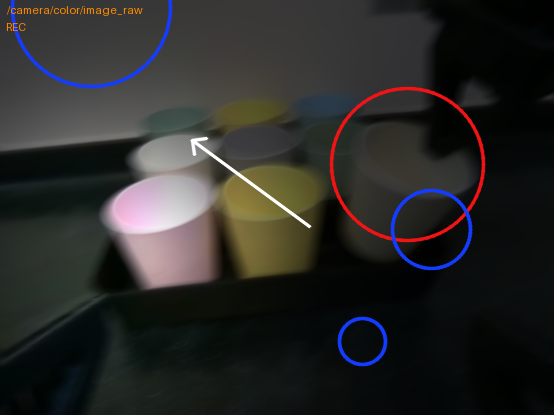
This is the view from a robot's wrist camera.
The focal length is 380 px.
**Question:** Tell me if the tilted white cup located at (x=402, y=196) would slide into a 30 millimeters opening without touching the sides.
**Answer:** no

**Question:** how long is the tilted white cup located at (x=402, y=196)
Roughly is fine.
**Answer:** 97 millimeters

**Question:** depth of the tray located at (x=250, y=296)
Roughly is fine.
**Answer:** 270 millimeters

